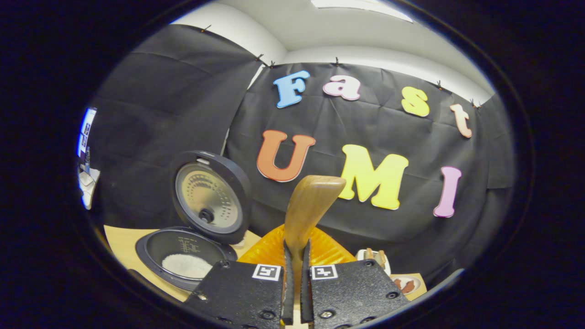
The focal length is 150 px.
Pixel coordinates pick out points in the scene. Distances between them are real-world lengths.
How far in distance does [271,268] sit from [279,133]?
2.759 feet

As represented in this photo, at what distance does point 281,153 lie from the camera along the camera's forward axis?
2.676 feet

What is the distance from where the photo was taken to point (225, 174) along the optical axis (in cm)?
23.3

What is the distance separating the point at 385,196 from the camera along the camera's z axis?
60.9 cm

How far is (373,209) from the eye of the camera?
61.7 cm

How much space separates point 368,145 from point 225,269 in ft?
2.578

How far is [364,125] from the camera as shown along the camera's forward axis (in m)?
0.710

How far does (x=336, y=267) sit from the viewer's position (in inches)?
2.38

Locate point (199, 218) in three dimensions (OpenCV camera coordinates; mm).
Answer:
(-232, 142, 291)

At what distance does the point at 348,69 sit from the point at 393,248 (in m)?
1.306

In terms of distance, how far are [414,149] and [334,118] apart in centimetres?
49.3

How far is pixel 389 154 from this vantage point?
63.9 cm

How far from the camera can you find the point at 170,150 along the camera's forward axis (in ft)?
1.945

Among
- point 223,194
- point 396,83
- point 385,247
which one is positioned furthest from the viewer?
point 396,83

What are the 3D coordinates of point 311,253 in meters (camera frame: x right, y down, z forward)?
(0.012, 0.066, 0.085)

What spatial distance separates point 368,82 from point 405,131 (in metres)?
0.438

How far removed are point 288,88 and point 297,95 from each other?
11.0 cm

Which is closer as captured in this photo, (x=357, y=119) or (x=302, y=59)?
(x=357, y=119)

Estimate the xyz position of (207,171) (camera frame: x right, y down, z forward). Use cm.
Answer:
(-16.3, 0.9, 24.7)

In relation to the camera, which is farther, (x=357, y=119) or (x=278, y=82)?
(x=278, y=82)

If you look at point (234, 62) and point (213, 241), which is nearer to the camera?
point (213, 241)

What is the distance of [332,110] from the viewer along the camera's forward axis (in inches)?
30.94

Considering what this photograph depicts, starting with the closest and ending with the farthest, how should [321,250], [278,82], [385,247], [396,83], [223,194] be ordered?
[321,250] < [223,194] < [385,247] < [396,83] < [278,82]
